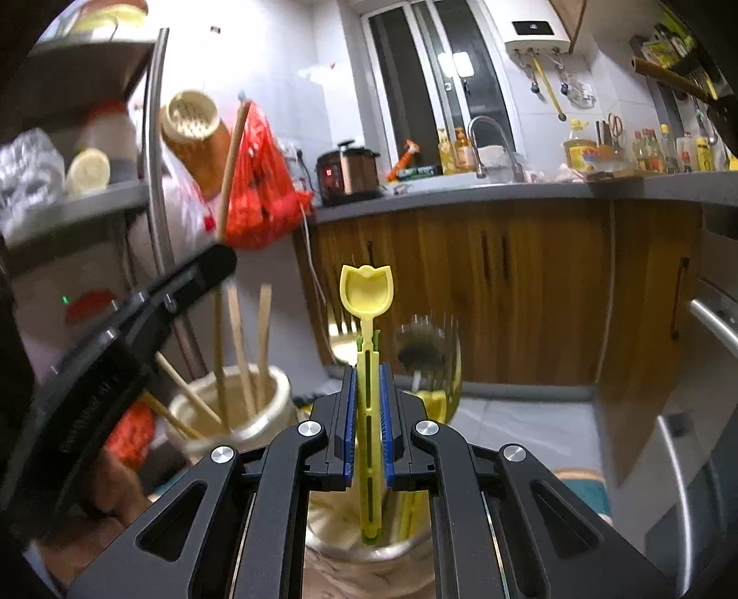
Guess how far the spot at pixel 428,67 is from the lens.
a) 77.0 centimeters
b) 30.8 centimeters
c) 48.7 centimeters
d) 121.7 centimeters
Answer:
d)
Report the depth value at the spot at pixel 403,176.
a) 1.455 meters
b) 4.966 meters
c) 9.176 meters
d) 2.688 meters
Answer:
a)
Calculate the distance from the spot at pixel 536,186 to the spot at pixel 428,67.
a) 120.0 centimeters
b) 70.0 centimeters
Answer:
a)
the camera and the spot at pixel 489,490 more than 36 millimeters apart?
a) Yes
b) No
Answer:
a)
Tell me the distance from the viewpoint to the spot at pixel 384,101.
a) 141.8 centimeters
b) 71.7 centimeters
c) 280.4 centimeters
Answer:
a)
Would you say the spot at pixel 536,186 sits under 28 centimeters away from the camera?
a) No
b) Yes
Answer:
a)
